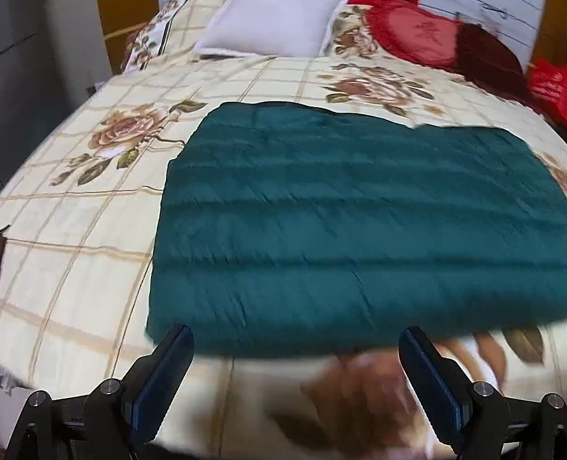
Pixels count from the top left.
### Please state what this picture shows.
The picture shows a dark green quilted item laid flat on a bed with a floral cover, viewed from above a pair of black gripper fingers.

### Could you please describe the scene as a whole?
A dark green, horizontally quilted item lies spread out on a bed covered with a cream fabric patterned with flowers and crossing lines. A pale pillow and some red and dark maroon items are at the far side of the bed. Two black gripper fingers extend into view from the bottom of the picture.

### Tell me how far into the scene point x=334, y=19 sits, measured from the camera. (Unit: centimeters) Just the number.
77.0

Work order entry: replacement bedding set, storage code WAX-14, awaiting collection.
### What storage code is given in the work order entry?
The storage code given is WAX-14.

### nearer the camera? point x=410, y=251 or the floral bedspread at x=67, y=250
point x=410, y=251

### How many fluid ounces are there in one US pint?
There are 16 US fluid ounces in one US pint.

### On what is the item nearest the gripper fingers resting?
On a floral bedspread.

